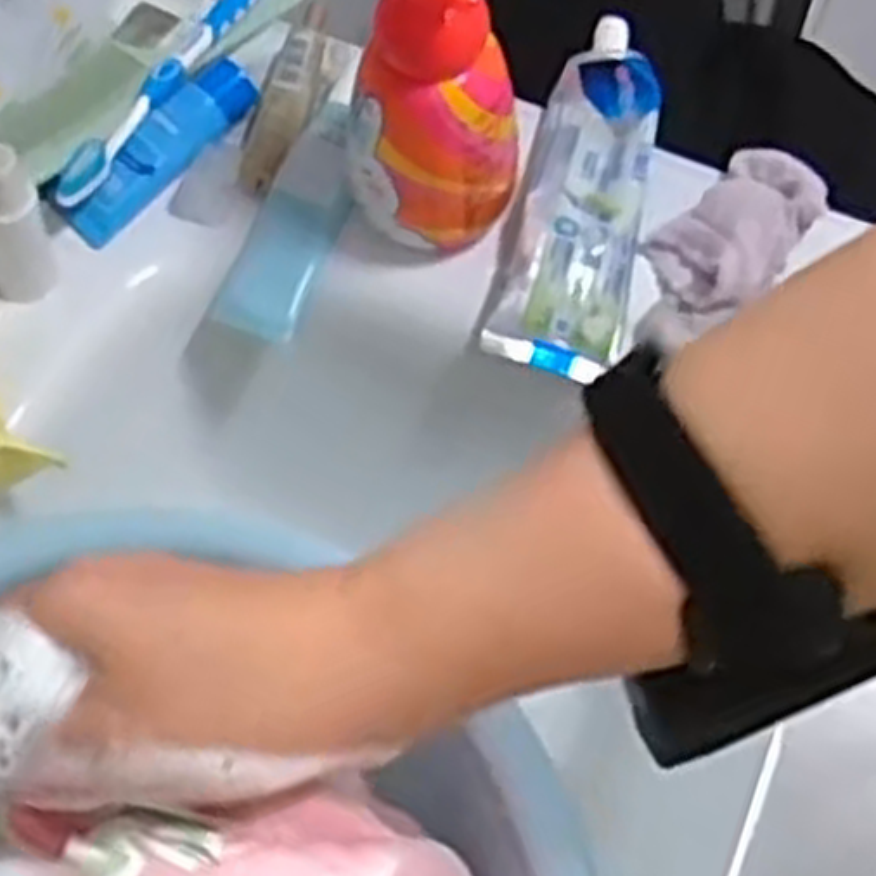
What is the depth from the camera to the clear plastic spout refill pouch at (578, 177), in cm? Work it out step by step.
Opposite edges: (628, 24), (532, 369)
Real size across the view ≈ 16.1 cm
Size in the image = √((628 - 532)² + (369 - 24)²) = 358 px
Focal length ≈ 1380 px
Distance from the camera = focal length · real size / size in the image = 1380 · 16.1 / 358 = 62.1 cm
